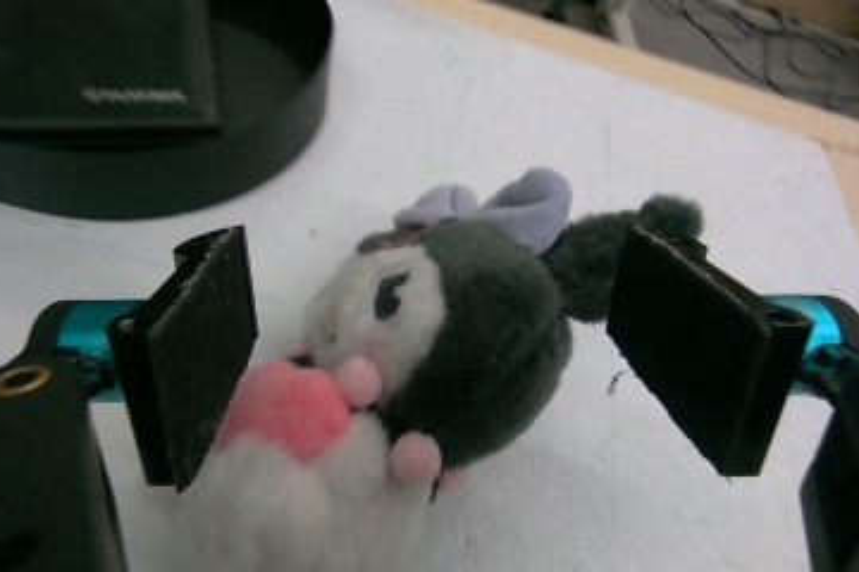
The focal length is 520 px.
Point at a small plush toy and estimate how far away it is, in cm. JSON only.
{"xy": [418, 382], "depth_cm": 10.1}
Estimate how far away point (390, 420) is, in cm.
10.4
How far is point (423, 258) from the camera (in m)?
0.108
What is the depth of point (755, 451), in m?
0.076
